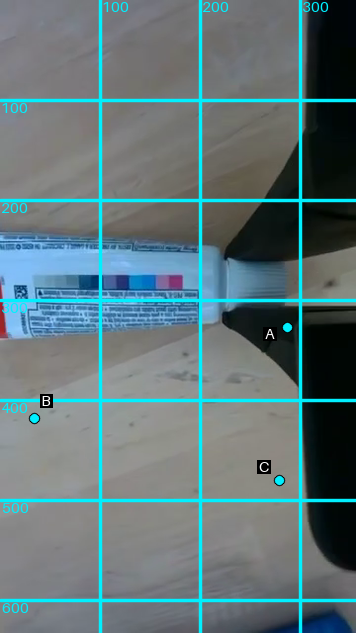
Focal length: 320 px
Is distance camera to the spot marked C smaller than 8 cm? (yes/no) No.
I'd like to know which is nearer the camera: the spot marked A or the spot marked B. The spot marked A.
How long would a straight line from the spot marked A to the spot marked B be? 10.9 cm.
